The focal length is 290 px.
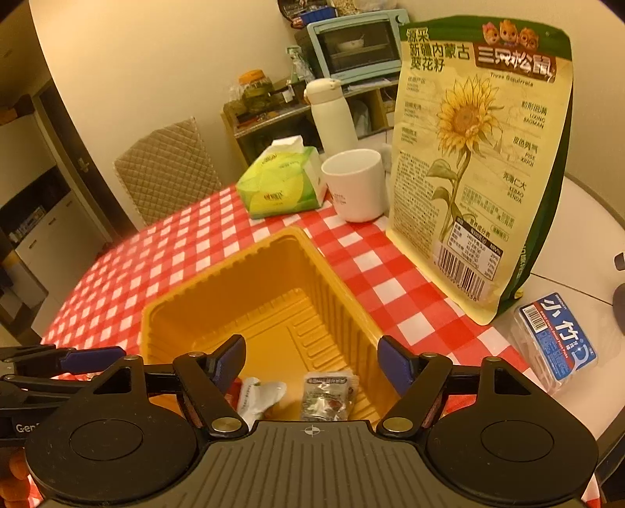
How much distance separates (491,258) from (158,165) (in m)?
1.302

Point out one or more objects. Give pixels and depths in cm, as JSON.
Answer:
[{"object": "yellow tray", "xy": [219, 312], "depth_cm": 33.6}]

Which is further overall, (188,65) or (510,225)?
(188,65)

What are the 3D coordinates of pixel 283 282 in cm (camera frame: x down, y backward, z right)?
(1.5, -34.8, -3.4)

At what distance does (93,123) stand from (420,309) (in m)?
1.623

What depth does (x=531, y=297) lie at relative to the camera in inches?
9.33

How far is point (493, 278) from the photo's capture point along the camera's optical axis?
213mm

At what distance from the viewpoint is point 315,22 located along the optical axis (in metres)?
0.824

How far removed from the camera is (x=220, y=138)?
1279 mm

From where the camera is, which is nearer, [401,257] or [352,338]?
[352,338]

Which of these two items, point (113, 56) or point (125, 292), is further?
point (113, 56)

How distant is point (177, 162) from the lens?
1.126 m

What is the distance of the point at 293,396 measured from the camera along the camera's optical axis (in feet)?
0.823

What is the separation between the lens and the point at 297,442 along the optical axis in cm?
5.2

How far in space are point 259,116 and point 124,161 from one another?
2.090 feet

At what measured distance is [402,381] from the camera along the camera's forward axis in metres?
0.099

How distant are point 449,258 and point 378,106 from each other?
3.338ft

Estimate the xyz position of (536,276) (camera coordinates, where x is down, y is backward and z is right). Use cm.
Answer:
(0.7, -25.1, 24.6)
